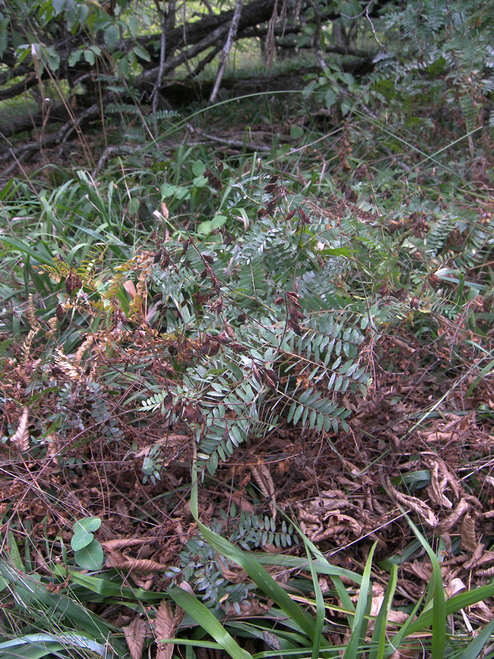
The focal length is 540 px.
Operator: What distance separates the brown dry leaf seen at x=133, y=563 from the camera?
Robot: Approx. 37.2 in.
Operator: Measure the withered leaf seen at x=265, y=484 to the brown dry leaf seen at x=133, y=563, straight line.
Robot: Approx. 11.1 in.
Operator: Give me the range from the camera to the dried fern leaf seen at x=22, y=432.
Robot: Approx. 43.2 in.
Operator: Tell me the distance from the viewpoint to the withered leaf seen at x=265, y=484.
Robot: Approx. 41.9 in.
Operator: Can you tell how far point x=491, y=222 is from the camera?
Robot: Approx. 56.1 in.
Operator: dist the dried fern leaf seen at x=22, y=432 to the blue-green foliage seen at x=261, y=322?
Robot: Approx. 21.2 in.
